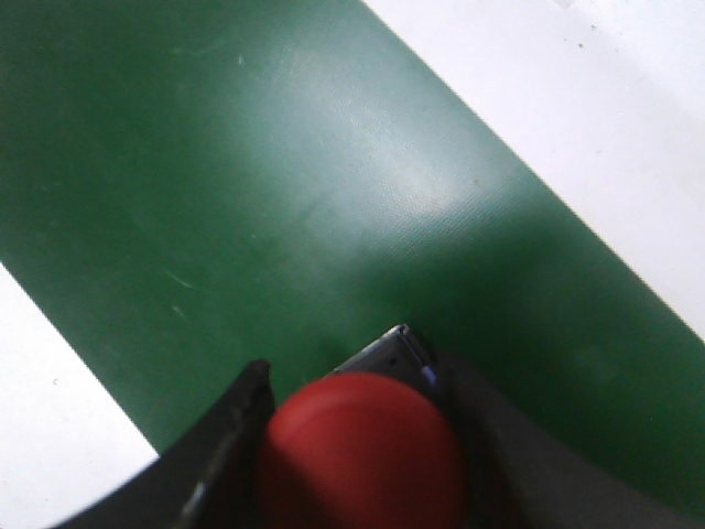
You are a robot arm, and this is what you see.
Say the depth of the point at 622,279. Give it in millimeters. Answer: Along the camera's viewing axis, the point at 622,279 is 152 millimeters out.
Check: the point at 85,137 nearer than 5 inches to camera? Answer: Nope
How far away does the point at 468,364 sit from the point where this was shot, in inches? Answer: From the viewpoint of this photo, the point at 468,364 is 4.3 inches away.
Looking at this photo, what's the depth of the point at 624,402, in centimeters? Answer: Looking through the camera, the point at 624,402 is about 15.2 centimeters away.
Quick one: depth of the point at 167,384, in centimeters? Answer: The camera sees the point at 167,384 at a depth of 18.1 centimeters.
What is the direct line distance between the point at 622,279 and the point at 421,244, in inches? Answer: The estimated distance from the point at 421,244 to the point at 622,279 is 2.2 inches.
